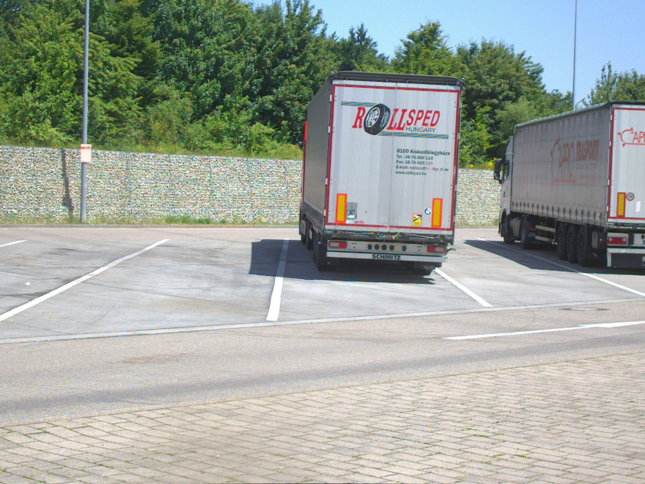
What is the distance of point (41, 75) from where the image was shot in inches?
2028

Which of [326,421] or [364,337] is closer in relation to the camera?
[326,421]

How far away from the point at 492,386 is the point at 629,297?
15.0m

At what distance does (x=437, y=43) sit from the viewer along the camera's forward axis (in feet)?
229

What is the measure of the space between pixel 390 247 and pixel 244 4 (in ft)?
112

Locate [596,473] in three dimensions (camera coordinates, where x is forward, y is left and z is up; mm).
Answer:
(7655, -1511, -1270)

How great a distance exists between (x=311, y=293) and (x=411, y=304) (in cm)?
209

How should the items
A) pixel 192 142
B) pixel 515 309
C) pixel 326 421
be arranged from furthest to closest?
pixel 192 142 > pixel 515 309 > pixel 326 421

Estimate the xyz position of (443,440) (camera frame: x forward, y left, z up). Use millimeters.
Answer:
(8462, -739, -1206)

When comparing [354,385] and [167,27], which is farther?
[167,27]

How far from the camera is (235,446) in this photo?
8089 mm

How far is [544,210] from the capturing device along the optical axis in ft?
137

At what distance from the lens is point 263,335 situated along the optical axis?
16794 mm

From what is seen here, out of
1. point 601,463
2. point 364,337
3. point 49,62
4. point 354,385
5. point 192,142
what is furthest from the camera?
point 192,142

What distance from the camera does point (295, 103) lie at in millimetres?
59371

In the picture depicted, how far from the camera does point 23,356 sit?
14.2 meters

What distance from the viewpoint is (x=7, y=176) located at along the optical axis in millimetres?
46308

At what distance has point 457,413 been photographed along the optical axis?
952cm

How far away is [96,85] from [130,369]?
4031cm

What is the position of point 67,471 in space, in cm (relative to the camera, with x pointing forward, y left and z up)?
(729, 135, -121)

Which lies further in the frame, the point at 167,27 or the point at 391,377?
the point at 167,27

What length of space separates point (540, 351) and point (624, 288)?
1324 centimetres

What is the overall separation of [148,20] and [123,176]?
29.0 feet
